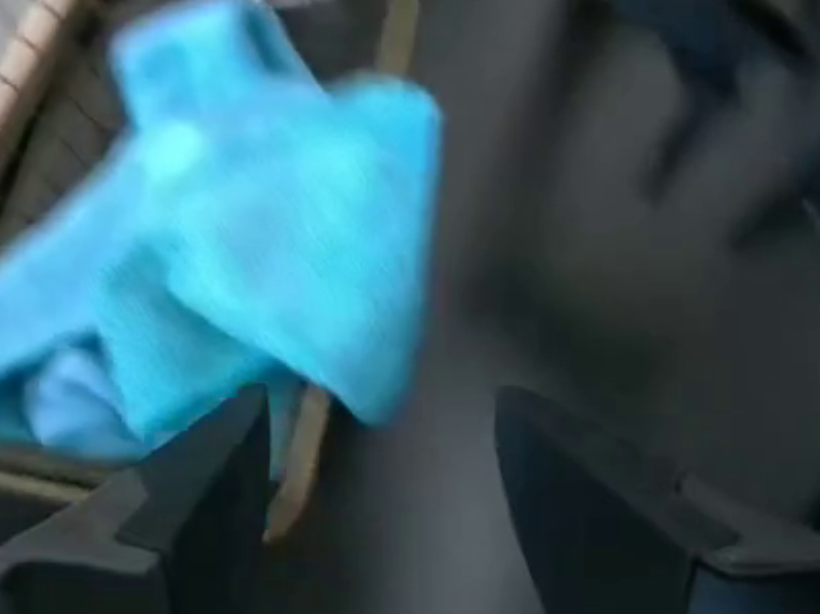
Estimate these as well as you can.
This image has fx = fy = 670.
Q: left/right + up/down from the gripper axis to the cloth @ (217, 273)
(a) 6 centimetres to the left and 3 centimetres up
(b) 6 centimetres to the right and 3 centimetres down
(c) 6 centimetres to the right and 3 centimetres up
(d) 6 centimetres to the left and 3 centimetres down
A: (d) 6 centimetres to the left and 3 centimetres down
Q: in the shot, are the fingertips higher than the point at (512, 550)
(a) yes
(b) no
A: (a) yes
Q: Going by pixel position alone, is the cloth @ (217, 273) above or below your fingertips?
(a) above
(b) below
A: (a) above
